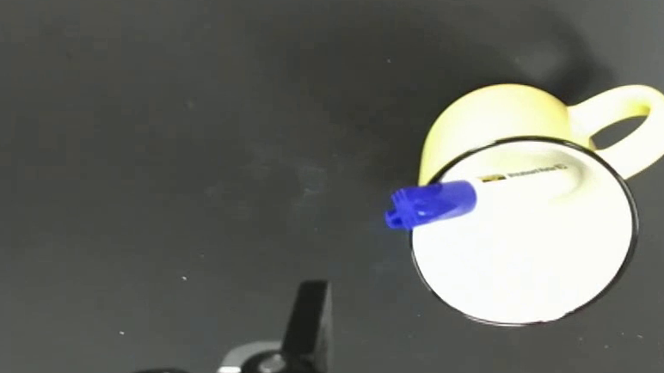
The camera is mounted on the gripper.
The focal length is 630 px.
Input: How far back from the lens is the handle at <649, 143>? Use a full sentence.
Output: The camera sees the handle at <649, 143> at a depth of 0.249 metres.
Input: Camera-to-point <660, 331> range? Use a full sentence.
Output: The depth of point <660, 331> is 0.374 metres.
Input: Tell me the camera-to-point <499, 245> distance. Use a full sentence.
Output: Relative to the camera, point <499, 245> sits at a depth of 0.280 metres.
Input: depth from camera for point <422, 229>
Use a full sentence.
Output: The estimated depth of point <422, 229> from the camera is 0.268 metres.
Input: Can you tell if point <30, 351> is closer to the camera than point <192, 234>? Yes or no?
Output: no
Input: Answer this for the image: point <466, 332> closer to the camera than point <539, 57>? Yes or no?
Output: no
